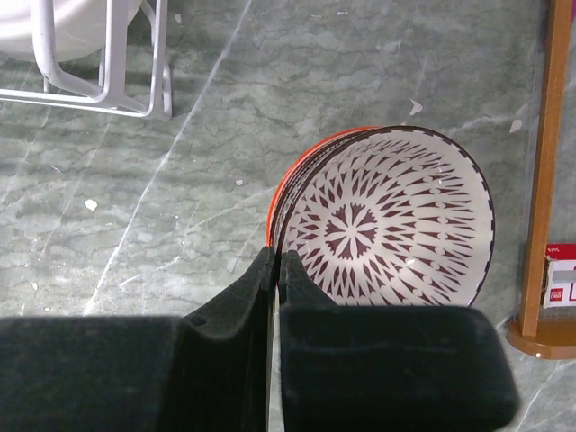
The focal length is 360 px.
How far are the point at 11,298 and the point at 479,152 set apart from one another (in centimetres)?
33.9

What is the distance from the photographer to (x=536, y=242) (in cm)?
24.1

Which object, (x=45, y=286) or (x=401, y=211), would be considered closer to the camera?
(x=401, y=211)

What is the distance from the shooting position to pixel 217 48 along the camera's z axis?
223mm

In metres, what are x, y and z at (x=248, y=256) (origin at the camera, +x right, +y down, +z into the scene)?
(-0.032, 0.030, 0.248)

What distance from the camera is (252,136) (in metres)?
0.23

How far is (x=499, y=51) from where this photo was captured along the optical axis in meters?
0.24

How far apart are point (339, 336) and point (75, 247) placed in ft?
0.82

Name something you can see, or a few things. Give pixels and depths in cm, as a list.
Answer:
- red-and-white bowl [387,226]: 19.9 cm

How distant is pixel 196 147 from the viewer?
232 millimetres

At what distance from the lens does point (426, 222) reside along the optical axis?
192 mm

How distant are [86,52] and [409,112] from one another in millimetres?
194

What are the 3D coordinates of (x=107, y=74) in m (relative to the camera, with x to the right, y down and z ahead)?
(-0.064, -0.048, 0.120)

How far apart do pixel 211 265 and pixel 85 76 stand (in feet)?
0.47

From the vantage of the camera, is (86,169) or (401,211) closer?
(401,211)

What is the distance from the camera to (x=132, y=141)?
227 mm

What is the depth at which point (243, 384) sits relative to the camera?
5.8 cm

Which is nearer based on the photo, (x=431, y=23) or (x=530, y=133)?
(x=431, y=23)
